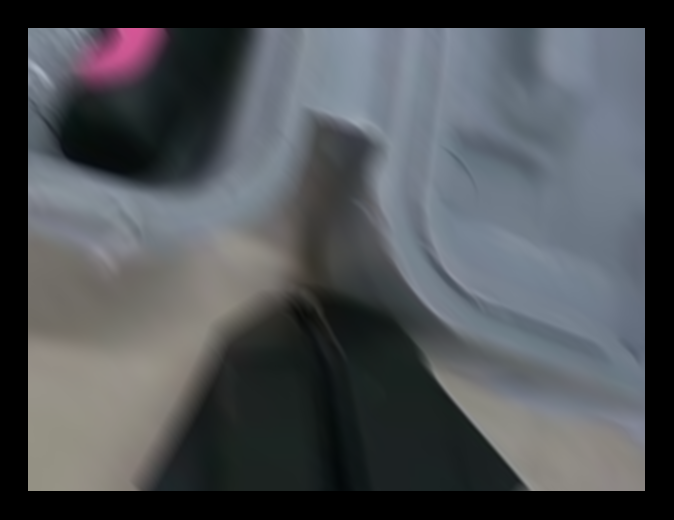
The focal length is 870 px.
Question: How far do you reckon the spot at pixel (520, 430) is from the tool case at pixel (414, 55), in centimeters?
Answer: approx. 4.9 centimetres

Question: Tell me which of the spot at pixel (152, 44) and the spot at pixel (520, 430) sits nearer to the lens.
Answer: the spot at pixel (152, 44)

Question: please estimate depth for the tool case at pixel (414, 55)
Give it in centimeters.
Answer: approx. 9.7 centimetres

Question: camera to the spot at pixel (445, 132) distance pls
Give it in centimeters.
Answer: approx. 9.6 centimetres

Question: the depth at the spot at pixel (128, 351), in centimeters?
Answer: approx. 8.9 centimetres

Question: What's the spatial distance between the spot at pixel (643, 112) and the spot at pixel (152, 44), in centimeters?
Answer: approx. 8.0 centimetres

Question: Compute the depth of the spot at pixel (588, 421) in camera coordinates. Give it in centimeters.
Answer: approx. 11.7 centimetres

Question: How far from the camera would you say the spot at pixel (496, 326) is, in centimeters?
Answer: approx. 9.5 centimetres

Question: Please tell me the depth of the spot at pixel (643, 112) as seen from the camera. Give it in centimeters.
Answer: approx. 13.4 centimetres

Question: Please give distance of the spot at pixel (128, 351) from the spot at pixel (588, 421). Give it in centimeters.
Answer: approx. 6.2 centimetres

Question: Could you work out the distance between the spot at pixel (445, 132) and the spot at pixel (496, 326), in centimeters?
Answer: approx. 2.2 centimetres

